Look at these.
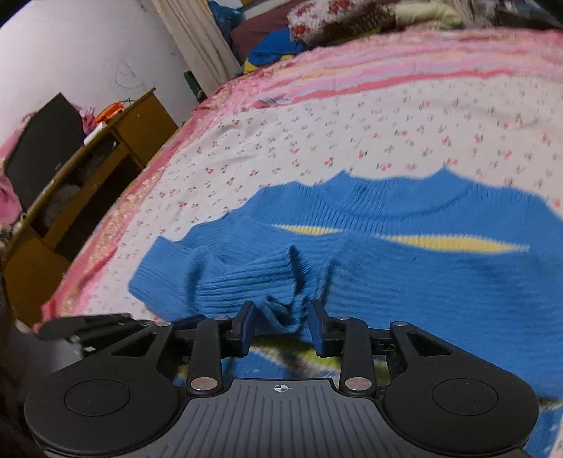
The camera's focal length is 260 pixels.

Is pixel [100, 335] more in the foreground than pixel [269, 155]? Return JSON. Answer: {"estimate": true}
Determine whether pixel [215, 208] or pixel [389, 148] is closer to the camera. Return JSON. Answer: {"estimate": "pixel [389, 148]"}
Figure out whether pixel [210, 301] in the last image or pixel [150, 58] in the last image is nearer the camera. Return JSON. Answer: {"estimate": "pixel [210, 301] in the last image"}
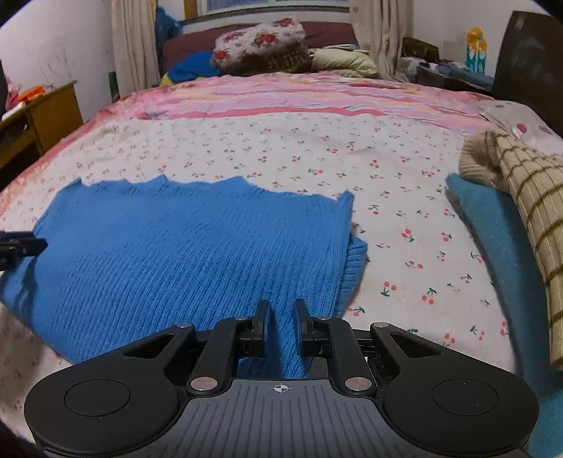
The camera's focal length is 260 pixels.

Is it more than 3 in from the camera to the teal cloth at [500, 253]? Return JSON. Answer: {"estimate": true}
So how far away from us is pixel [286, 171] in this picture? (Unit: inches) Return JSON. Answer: {"estimate_in": 13.0}
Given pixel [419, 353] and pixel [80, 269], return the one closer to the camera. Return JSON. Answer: {"estimate": "pixel [419, 353]"}
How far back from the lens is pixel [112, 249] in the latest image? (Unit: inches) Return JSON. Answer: {"estimate_in": 7.6}
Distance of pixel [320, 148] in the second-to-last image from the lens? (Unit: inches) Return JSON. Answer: {"estimate_in": 14.3}
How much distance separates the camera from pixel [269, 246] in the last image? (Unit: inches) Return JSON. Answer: {"estimate_in": 7.7}
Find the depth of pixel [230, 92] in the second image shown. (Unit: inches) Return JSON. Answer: {"estimate_in": 27.9}
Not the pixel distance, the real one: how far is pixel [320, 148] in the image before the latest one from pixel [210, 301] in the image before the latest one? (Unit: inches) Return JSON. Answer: {"estimate_in": 10.5}
